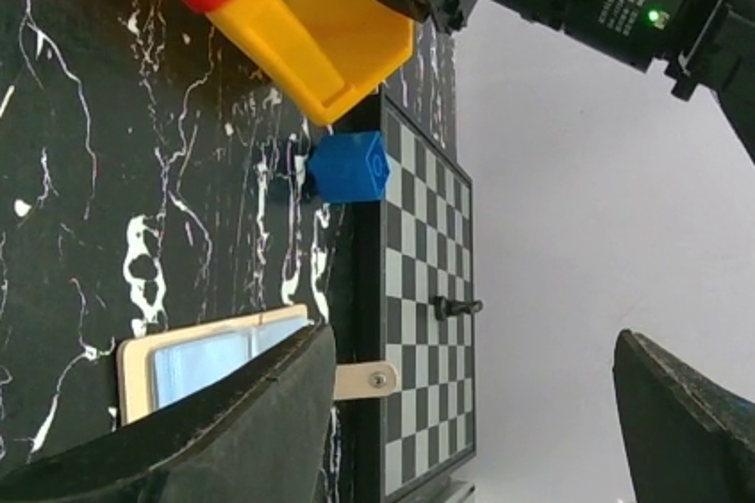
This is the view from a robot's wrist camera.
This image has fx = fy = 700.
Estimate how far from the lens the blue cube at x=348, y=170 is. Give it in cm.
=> I'd say 43.2 centimeters.
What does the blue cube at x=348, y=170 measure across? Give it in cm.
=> Somewhere near 5.1 centimeters.
